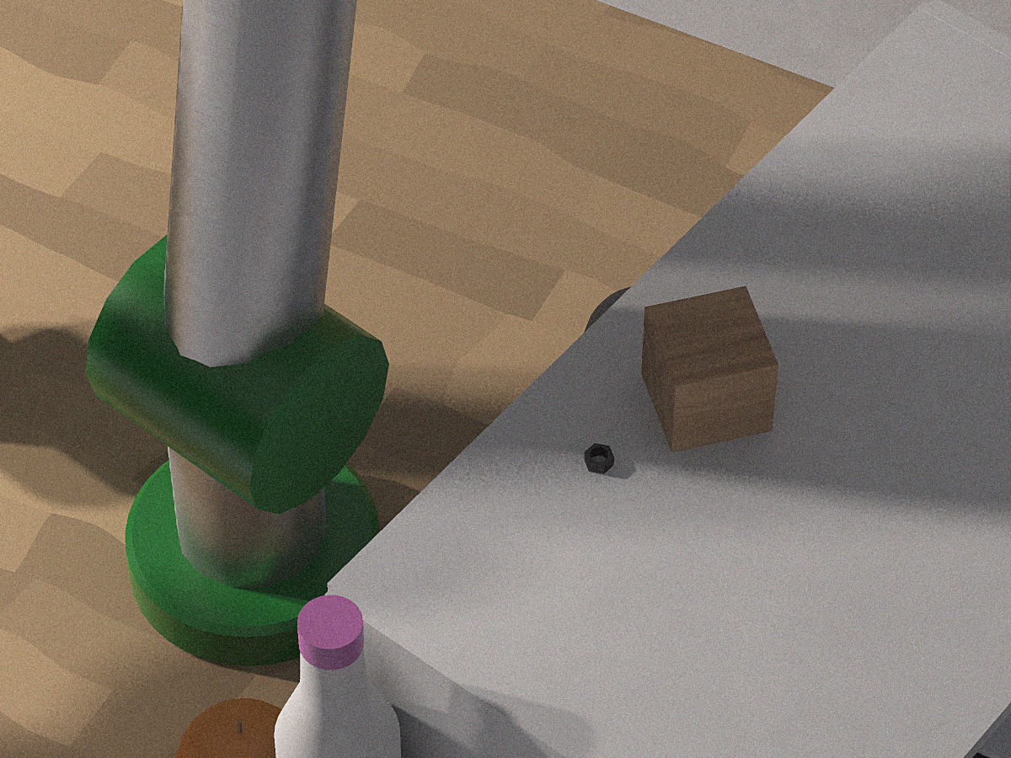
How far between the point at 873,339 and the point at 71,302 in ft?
1.655

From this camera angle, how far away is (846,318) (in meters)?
1.778

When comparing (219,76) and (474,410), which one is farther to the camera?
(474,410)

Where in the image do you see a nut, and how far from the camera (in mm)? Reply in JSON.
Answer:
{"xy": [599, 465], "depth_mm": 1711}

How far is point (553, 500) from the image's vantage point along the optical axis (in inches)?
67.17

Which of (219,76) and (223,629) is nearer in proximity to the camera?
(219,76)

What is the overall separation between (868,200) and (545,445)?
0.233 m

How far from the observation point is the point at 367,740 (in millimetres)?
1653

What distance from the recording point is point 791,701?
163.4 cm

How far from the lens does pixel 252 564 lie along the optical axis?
1.842 metres

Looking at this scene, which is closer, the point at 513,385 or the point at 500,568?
the point at 500,568

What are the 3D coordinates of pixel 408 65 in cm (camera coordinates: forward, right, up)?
(214.4, -5.9, 19.1)

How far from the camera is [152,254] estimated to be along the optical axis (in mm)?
1757

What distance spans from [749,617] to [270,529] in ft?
0.941

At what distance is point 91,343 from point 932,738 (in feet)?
1.521

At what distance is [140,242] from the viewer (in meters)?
2.054

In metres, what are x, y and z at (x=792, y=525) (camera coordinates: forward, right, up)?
(1.697, 0.138, -0.070)

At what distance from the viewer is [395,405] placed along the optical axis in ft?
6.493
